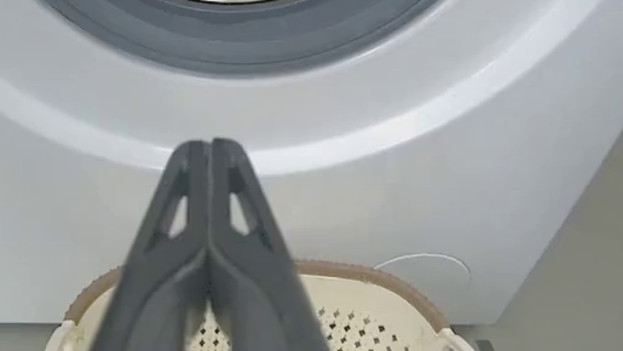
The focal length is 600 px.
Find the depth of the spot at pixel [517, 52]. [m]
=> I'd say 0.422 meters.
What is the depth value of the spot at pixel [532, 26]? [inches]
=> Estimated at 16.3 inches.
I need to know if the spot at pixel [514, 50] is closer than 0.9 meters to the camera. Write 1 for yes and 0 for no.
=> 1
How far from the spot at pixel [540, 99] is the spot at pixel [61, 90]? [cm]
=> approx 34.1 centimeters
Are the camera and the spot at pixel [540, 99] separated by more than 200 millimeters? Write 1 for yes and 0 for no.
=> 1
